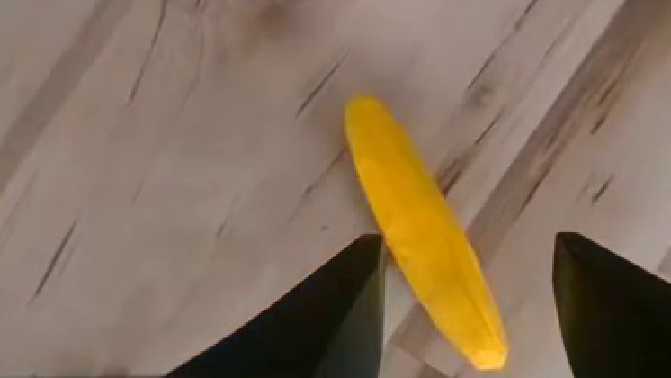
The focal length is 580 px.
Q1. How far ahead, along the approach direction, is the small yellow plastic banana from the gripper fingers? Answer in centimetres. Use a full sentence.
A1. The small yellow plastic banana lies ahead of the gripper tips, along the gripper axis, by 1.4 cm.

Q2. How far is the small yellow plastic banana laterally from where the fingertips are? Answer in centimetres. Use a full sentence.
A2. For the fingers to line up with the small yellow plastic banana, the hand should shift 1.0 cm left.

